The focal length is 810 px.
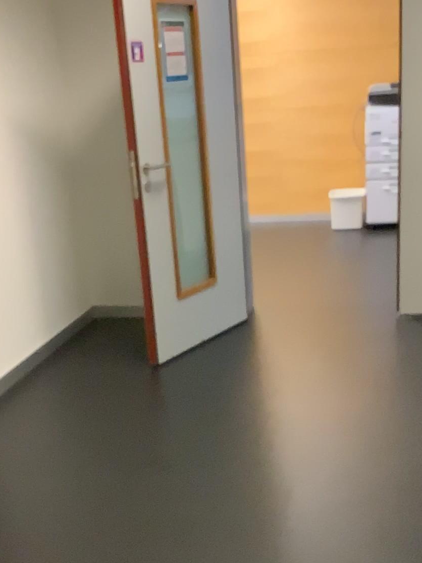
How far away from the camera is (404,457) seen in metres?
2.97

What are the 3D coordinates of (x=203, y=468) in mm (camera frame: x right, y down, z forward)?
(-27, 705, 3032)

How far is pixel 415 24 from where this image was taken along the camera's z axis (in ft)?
14.4

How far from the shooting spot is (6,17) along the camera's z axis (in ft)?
13.7

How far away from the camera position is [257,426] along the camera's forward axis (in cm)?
336

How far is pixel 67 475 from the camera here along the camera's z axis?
10.0 ft

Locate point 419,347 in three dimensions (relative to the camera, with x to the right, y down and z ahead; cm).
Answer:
(108, 34, 418)

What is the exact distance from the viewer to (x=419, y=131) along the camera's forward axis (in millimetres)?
4525

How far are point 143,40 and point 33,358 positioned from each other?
1.72 m

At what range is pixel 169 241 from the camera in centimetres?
430

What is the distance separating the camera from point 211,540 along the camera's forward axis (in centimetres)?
253

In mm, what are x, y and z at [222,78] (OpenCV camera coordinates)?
(66, -1109, 4538)

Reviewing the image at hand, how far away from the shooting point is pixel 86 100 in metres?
4.98

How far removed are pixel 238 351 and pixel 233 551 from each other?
6.37 feet

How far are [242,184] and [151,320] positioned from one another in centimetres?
117
